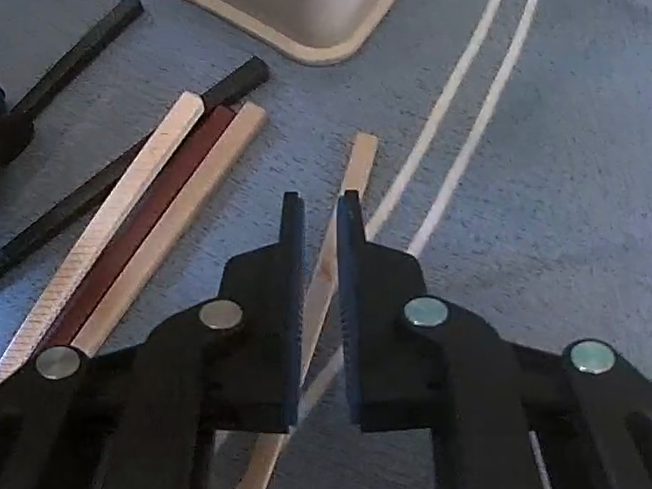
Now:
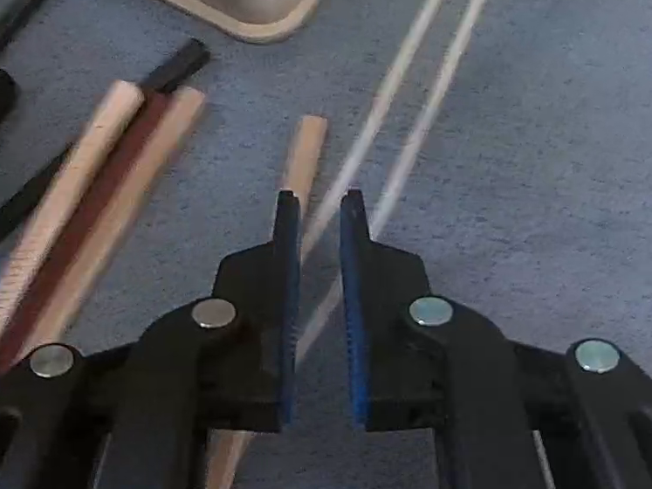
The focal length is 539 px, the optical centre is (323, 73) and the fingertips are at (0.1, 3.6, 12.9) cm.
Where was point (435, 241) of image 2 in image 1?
[474, 256]
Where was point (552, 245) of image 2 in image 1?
[580, 265]
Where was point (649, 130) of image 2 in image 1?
out of view
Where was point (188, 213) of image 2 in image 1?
[242, 220]
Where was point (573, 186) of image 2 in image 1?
[600, 211]
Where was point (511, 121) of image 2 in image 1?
[547, 150]
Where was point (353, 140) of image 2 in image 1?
[403, 159]
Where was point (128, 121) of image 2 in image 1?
[187, 132]
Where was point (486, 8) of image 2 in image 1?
[527, 46]
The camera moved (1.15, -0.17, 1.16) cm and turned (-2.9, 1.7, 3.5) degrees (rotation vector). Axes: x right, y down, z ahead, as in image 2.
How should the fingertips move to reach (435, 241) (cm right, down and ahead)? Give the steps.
Match in image 1: (474, 256)
Lens distortion: too large to triangulate
Depth ≈ 12.8 cm
Right of the camera ≈ 2.8 cm
Down from the camera ≈ 4.2 cm
From the fingertips = (right, down, depth) - fingertips = (2.8, 4.2, 12.8) - (0.1, 3.6, 12.9) = (2.7, 0.6, -0.1) cm
Would the fingertips close on that exact spot? maybe
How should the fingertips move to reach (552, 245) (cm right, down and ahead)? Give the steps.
Match in image 1: (580, 265)
Lens distortion: too large to triangulate
Depth ≈ 12.3 cm
Right of the camera ≈ 5.8 cm
Down from the camera ≈ 4.4 cm
From the fingertips = (right, down, depth) - fingertips = (5.8, 4.4, 12.3) - (0.1, 3.6, 12.9) = (5.7, 0.8, -0.6) cm
Would the fingertips close on that exact spot? no
